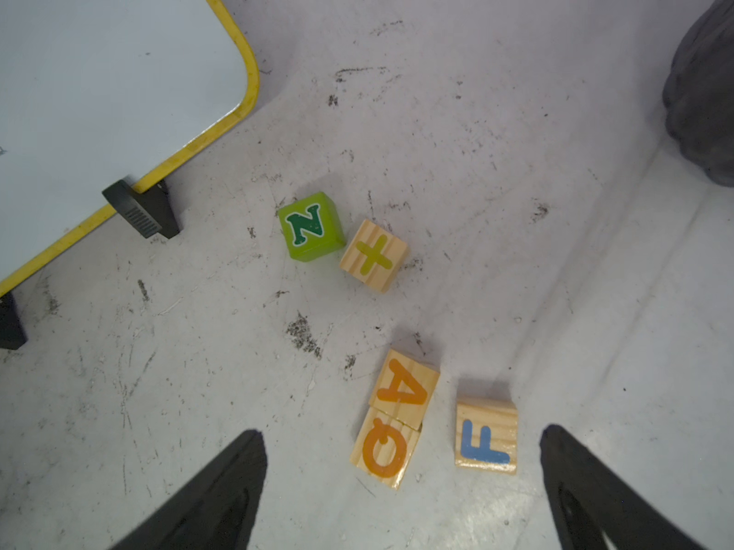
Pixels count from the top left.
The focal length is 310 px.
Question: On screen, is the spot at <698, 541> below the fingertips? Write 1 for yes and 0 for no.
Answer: 1

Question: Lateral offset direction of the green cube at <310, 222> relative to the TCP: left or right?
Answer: left

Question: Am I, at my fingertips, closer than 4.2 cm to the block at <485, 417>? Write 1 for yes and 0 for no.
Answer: 0

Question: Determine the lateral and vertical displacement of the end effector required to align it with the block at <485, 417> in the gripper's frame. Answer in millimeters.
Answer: right: 43 mm, down: 45 mm

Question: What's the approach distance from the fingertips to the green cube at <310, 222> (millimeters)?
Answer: 104 mm

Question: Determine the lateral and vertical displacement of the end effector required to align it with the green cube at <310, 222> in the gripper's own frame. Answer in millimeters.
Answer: left: 51 mm, up: 32 mm

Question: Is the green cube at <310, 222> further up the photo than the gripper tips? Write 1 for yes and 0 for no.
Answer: 1

